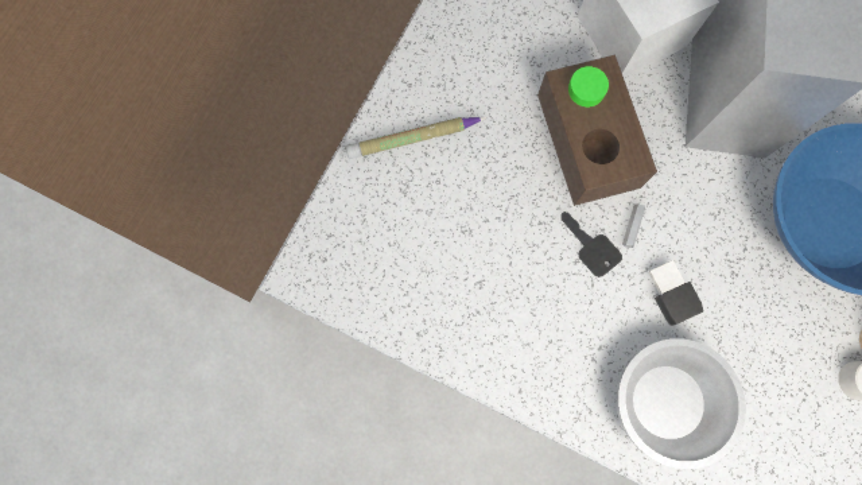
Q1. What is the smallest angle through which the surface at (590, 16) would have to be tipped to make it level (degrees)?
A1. 90°

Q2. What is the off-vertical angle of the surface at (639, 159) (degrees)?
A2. 90°

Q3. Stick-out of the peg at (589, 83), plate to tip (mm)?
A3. 9 mm

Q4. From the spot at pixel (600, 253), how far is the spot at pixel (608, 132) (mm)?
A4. 84 mm

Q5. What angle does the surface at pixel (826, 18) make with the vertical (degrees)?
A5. 90°

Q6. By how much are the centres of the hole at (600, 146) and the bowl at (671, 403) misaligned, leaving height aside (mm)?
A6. 175 mm

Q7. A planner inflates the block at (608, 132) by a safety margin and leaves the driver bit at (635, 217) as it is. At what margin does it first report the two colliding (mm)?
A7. 11 mm

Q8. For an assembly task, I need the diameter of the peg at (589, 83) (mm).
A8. 26 mm

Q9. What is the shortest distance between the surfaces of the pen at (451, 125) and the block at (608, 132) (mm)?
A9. 43 mm

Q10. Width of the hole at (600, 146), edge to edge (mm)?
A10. 26 mm

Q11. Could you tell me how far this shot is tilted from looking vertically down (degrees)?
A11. 13°

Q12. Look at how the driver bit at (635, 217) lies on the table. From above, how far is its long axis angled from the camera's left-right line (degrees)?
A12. 70°

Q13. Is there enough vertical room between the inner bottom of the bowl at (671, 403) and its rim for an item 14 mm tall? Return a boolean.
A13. True

